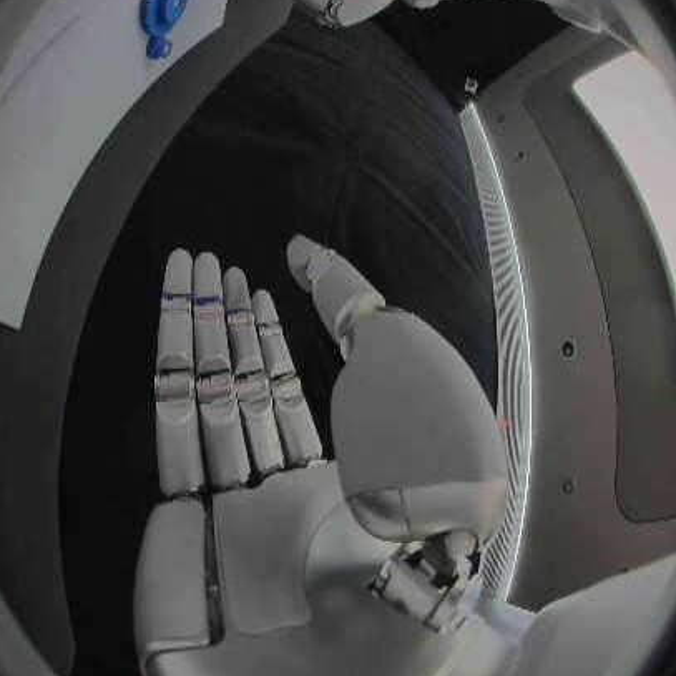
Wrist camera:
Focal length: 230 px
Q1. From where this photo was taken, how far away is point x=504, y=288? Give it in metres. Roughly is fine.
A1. I'd estimate 1.51 m.

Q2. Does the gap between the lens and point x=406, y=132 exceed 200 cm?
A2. nope

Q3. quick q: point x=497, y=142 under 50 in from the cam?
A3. nope

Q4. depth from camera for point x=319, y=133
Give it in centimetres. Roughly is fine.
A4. Somewhere near 83 cm.

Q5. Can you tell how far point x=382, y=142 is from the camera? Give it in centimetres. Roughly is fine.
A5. It's 107 cm away.

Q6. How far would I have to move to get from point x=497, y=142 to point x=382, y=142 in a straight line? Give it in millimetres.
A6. Just about 1862 mm.

